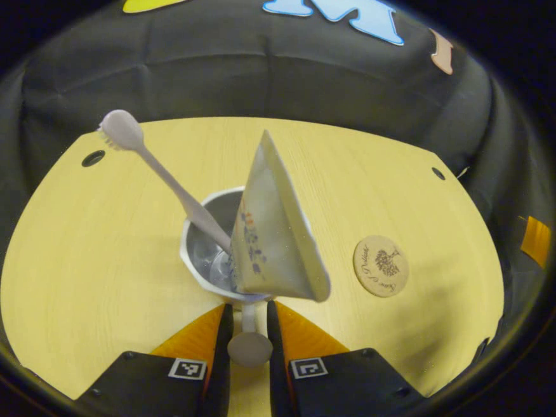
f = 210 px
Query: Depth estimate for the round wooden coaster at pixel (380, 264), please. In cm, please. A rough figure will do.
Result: 23 cm
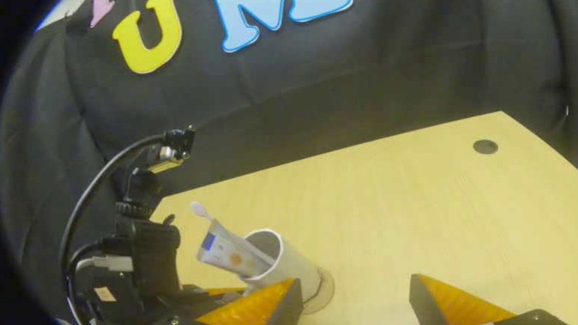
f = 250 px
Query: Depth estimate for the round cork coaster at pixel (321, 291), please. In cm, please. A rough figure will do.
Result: 29 cm
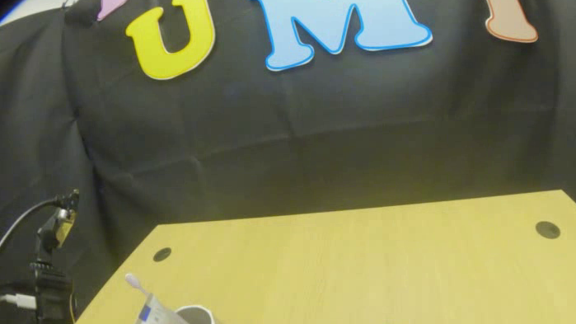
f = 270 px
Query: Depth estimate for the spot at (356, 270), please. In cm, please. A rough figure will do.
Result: 37 cm
